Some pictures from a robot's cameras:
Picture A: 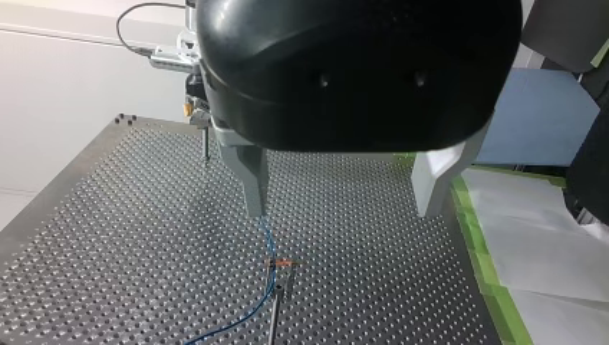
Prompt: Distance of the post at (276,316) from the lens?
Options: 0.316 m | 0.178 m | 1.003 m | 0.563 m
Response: 0.563 m

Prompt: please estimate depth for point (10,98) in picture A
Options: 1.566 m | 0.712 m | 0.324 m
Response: 1.566 m

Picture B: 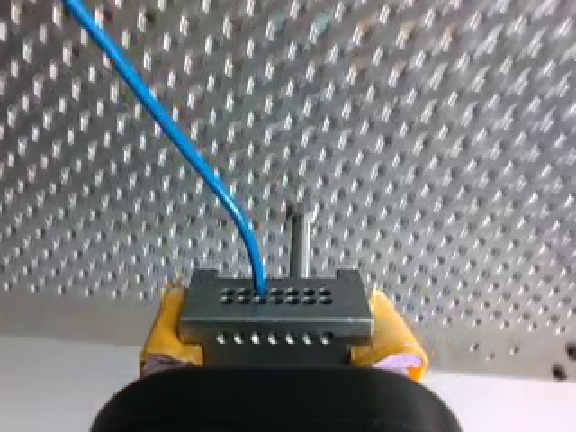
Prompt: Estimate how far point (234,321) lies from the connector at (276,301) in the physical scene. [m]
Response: 0.012 m

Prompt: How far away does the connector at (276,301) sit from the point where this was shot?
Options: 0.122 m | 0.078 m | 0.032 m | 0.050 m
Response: 0.122 m

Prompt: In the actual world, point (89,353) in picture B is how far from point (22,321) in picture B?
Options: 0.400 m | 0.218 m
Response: 0.400 m

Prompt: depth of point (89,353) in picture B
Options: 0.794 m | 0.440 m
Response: 0.794 m

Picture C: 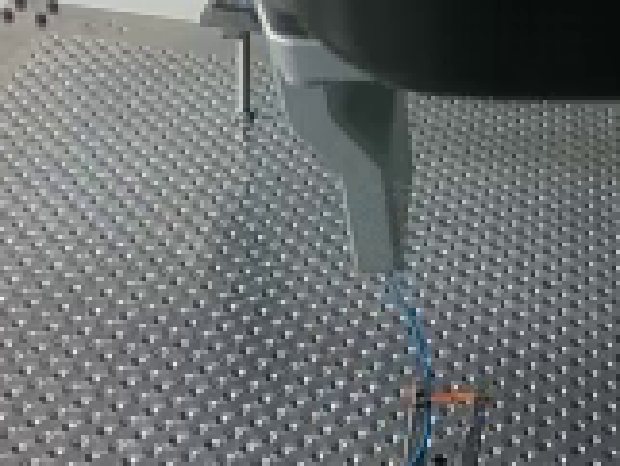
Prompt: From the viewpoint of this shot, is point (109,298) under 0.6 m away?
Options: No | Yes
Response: No

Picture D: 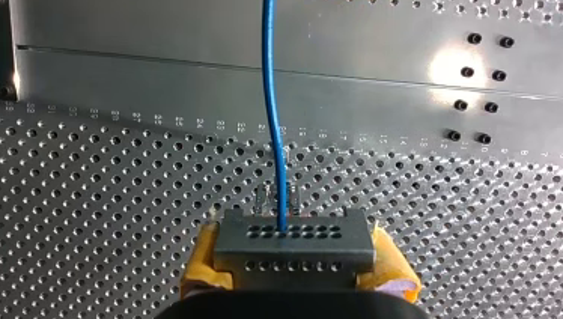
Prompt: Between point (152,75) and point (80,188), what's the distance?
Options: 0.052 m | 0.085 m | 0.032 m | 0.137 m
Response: 0.137 m

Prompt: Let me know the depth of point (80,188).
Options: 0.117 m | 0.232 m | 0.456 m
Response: 0.456 m

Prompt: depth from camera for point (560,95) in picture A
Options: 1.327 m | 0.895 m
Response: 1.327 m

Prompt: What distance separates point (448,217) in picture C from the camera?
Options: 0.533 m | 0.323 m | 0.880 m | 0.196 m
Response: 0.880 m

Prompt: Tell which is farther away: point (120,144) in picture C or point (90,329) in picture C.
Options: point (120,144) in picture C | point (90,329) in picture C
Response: point (120,144) in picture C

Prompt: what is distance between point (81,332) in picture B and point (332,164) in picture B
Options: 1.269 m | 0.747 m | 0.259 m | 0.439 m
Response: 0.259 m

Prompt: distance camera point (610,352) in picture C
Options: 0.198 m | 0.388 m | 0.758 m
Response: 0.758 m

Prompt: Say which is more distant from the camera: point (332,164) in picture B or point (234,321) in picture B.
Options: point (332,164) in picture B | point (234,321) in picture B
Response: point (332,164) in picture B

